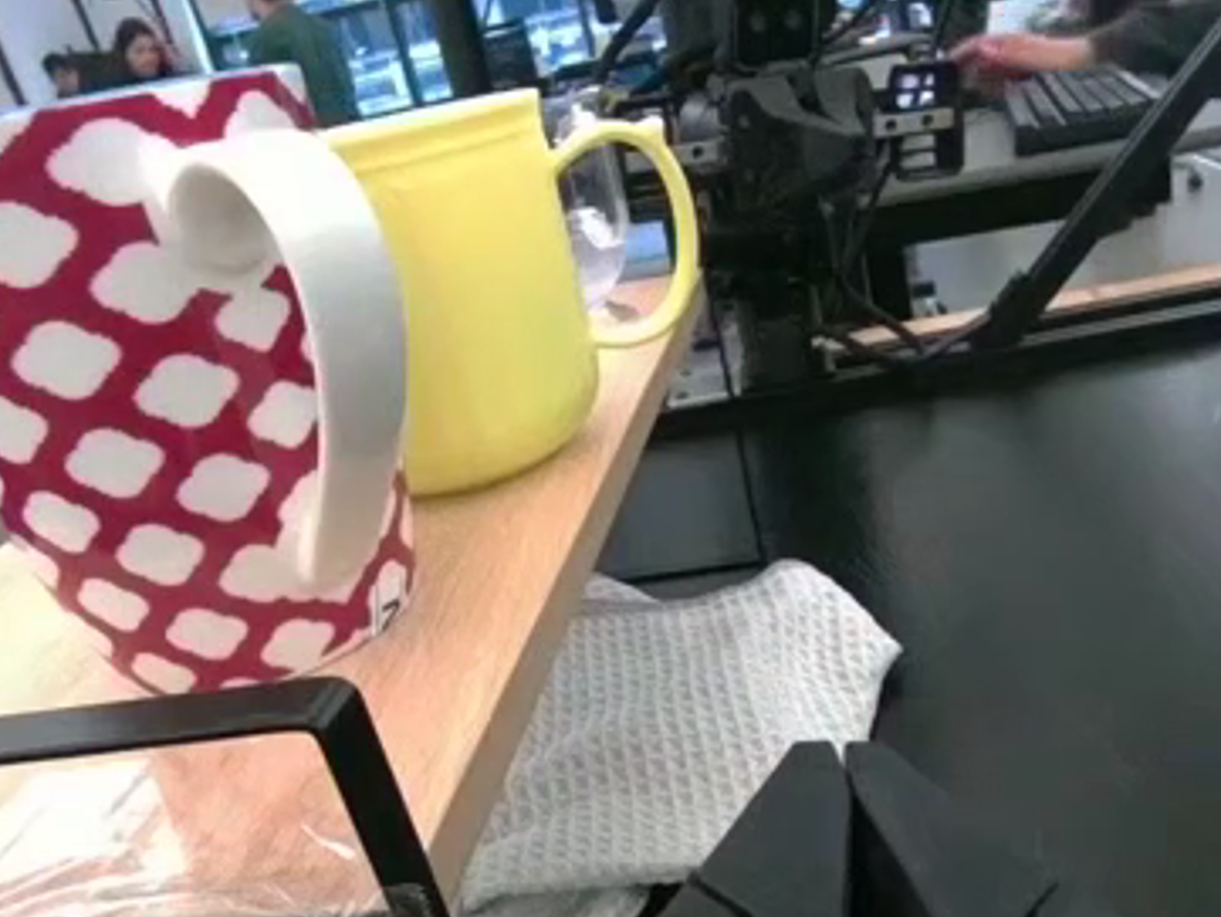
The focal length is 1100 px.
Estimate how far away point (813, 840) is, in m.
0.082
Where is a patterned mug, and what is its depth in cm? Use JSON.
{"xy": [106, 255], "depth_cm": 16.5}
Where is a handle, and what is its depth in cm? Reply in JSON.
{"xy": [640, 137], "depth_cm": 29.3}
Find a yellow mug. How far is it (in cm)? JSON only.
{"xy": [458, 170], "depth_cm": 24.8}
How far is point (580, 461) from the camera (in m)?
0.296
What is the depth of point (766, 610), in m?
0.437
